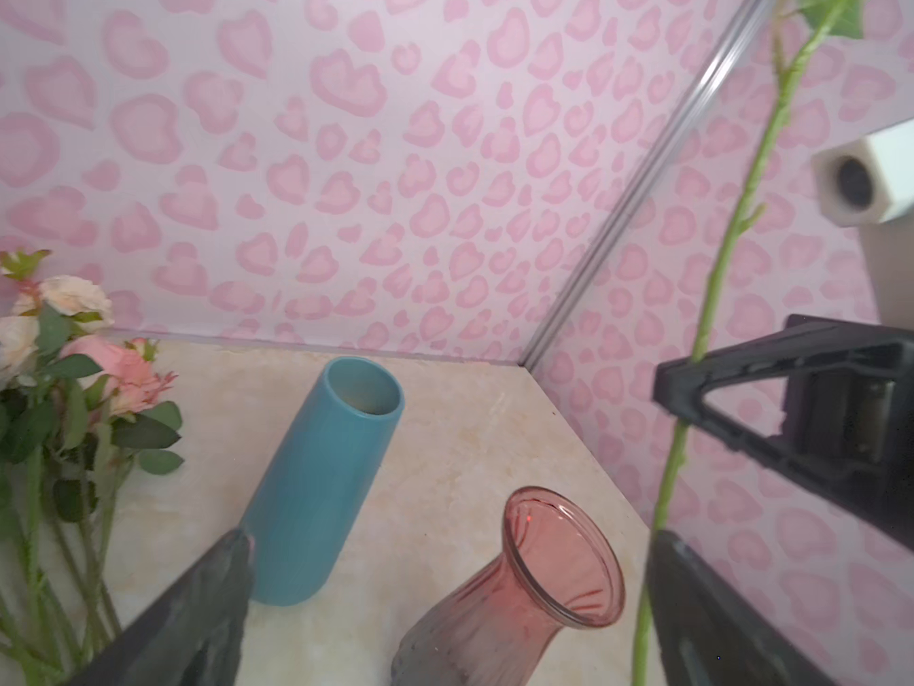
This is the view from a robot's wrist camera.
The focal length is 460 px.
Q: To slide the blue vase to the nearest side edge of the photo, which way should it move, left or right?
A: Left.
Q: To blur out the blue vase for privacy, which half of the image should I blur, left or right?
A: Left.
